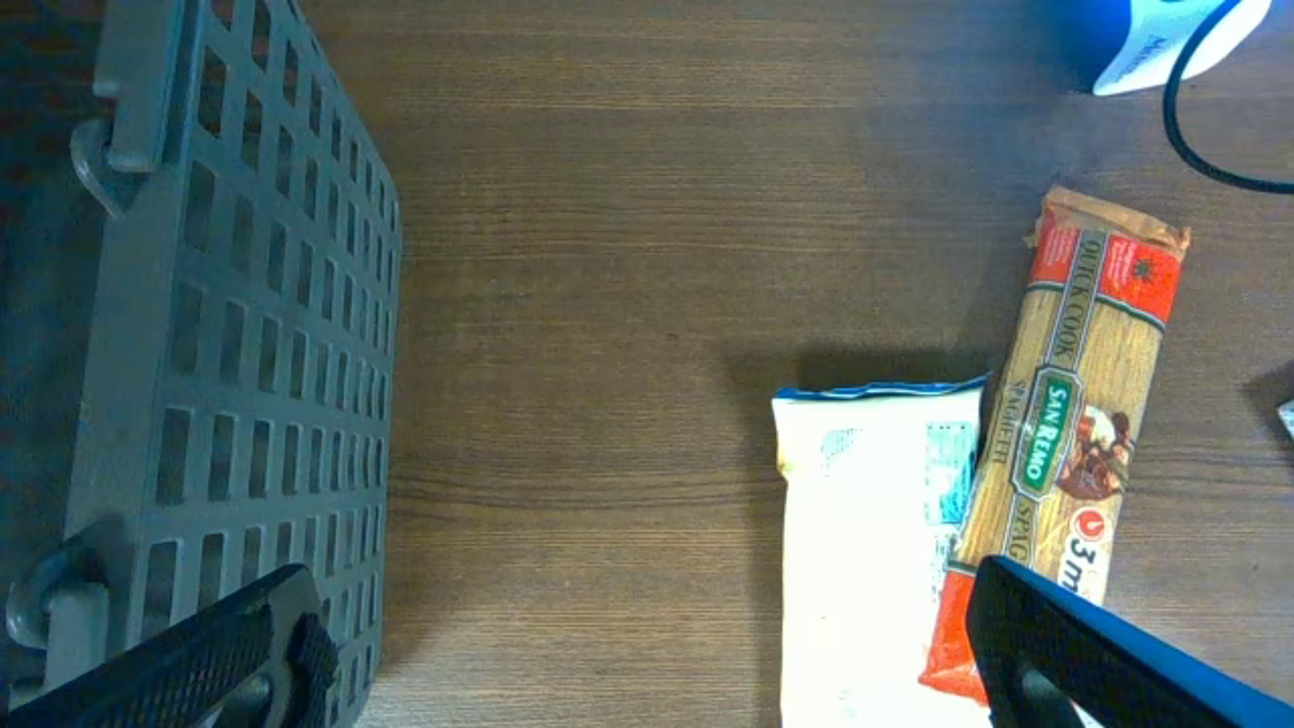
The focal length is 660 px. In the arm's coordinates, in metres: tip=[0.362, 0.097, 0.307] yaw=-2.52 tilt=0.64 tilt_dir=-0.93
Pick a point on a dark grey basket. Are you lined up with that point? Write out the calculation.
Dark grey basket: at (217, 486)
Where the gripper would land if lowered straight down: (656, 515)
Error right in the picture ≈ -0.141 m
Error up in the picture ≈ 0.015 m
Picture right, in the arm's axes = (cos(yaw), sin(yaw)) = (cos(-2.52), sin(-2.52)) = (-0.813, -0.582)
Picture up, in the arm's axes = (-sin(yaw), cos(yaw)) = (0.582, -0.813)
Move = error right · picture right + error up · picture up = -0.141 · (-0.813, -0.582) + 0.015 · (0.582, -0.813) = (0.123, 0.070) m
Goal = tip + move = (0.362, 0.097) + (0.123, 0.070) = (0.485, 0.167) m
Distance to move = √(0.123² + 0.070²) = 0.142 m
Lined up (within 0.02 m)? 0.142 ≥ 0.02, so no
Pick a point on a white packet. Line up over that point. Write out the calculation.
White packet: at (878, 437)
Where the gripper would land if lowered straight down: (656, 515)
Error right in the picture ≈ 0.130 m
Error up in the picture ≈ 0.047 m
Picture right, in the arm's axes = (cos(yaw), sin(yaw)) = (cos(-2.52), sin(-2.52)) = (-0.813, -0.582)
Picture up, in the arm's axes = (-sin(yaw), cos(yaw)) = (0.582, -0.813)
Move = error right · picture right + error up · picture up = 0.130 · (-0.813, -0.582) + 0.047 · (0.582, -0.813) = (-0.078, -0.114) m
Goal = tip + move = (0.362, 0.097) + (-0.078, -0.114) = (0.284, -0.017) m
Distance to move = √((-0.078)² + (-0.114)²) = 0.138 m
Lined up already (within 0.02 m)? 0.138 ≥ 0.02, so no
